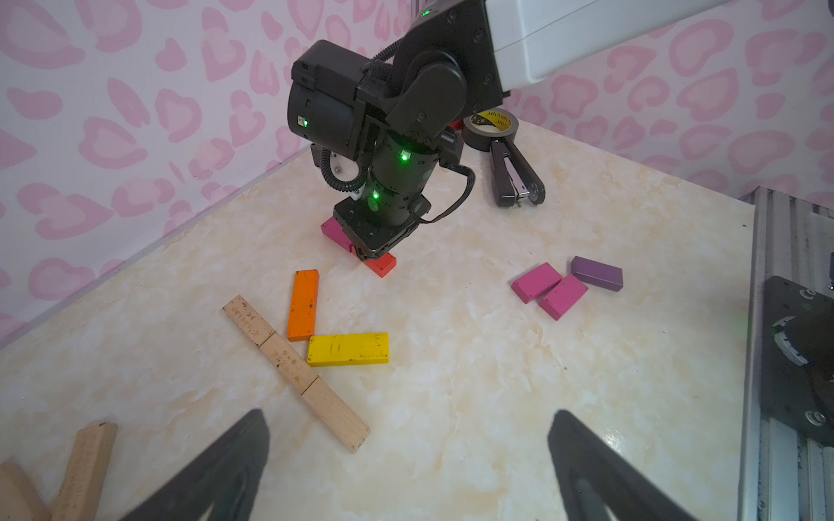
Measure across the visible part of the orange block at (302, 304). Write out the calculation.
Physical span ≈ 8.7 cm
Edge pixels: (300, 340), (305, 271)
Span in pixels = sqrt((305 - 300)^2 + (340 - 271)^2) = 69 px
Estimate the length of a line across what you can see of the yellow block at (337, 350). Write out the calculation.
Physical span ≈ 9.0 cm
Edge pixels: (308, 352), (388, 347)
Span in pixels = sqrt((388 - 308)^2 + (352 - 347)^2) = 80 px
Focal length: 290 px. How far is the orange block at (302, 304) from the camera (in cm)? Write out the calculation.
Distance = focal length * physical span / span in pixels = 290 * 8.7 / 69 = 36.6 cm
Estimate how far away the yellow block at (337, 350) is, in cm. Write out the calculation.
Distance = focal length * physical span / span in pixels = 290 * 9.0 / 80 = 32.6 cm
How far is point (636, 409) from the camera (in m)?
0.308
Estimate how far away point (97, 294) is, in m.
0.389
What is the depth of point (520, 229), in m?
0.453
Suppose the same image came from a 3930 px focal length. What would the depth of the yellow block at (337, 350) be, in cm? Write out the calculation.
Distance = focal length * physical span / span in pixels = 3930 * 9.0 / 80 = 442.1 cm
